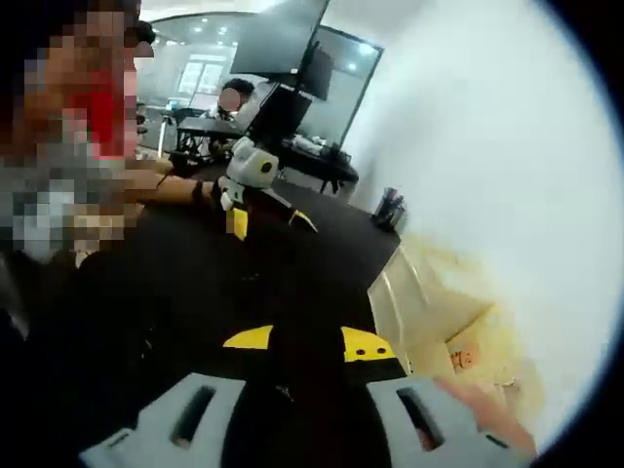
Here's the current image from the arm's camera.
Pick the nearer of the spot at pixel [479, 192] and the spot at pixel [374, 94]. Reply in plain English. -> The spot at pixel [479, 192] is nearer the lens.
Pick the nearer of the spot at pixel [177, 250] and the spot at pixel [335, 113]. Reply in plain English. -> The spot at pixel [177, 250] is nearer the lens.
Pick the nearer of the spot at pixel [425, 338] and the spot at pixel [362, 180]. Reply in plain English. -> The spot at pixel [425, 338] is nearer the lens.
